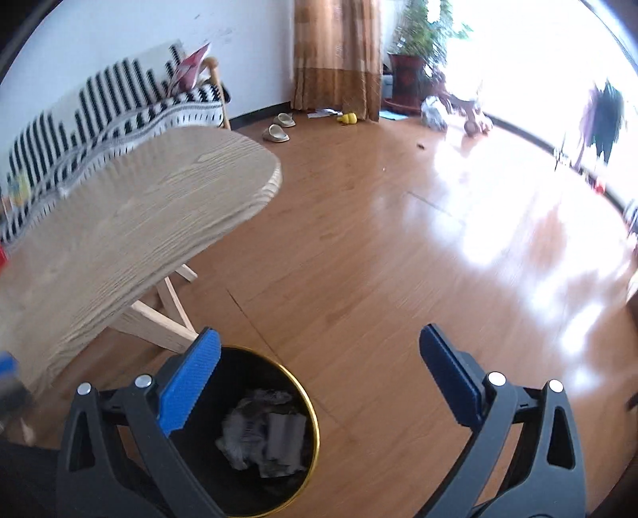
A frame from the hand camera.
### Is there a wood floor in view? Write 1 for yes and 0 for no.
1

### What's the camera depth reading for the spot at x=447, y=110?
Around 67.9 in.

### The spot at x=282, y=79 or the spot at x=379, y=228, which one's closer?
The spot at x=379, y=228.

